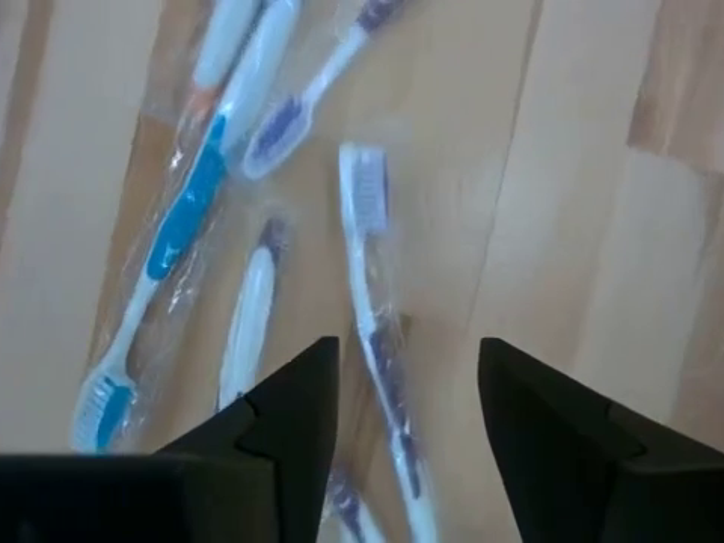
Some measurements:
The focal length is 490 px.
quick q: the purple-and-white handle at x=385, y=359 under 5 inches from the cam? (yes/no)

No.

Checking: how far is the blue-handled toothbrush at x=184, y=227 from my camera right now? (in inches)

Maybe 6.6 inches.

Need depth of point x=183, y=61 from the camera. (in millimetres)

Somewhere near 169 millimetres.

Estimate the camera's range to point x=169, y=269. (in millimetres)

Roughly 170 millimetres from the viewpoint.

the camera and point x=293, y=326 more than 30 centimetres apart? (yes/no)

No.

